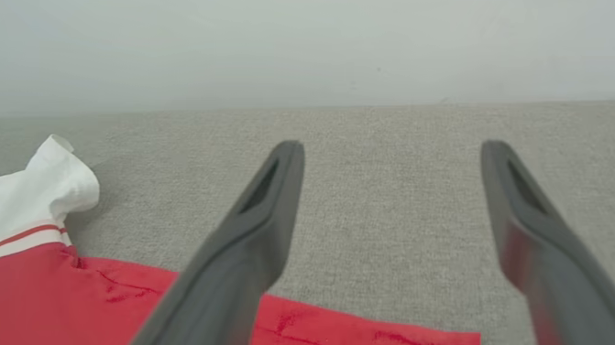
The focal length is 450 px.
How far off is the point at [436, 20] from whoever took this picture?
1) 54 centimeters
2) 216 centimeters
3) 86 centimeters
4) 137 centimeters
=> 1)
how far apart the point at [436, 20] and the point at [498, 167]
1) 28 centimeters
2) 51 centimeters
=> 2)
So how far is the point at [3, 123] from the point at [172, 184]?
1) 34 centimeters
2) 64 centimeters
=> 1)
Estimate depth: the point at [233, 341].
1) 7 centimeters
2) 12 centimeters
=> 1)
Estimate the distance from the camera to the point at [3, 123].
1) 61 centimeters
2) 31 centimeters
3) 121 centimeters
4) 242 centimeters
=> 1)
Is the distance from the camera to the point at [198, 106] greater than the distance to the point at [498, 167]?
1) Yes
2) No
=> 1)
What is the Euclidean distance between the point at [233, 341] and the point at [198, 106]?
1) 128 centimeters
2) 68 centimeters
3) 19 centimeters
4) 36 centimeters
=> 2)
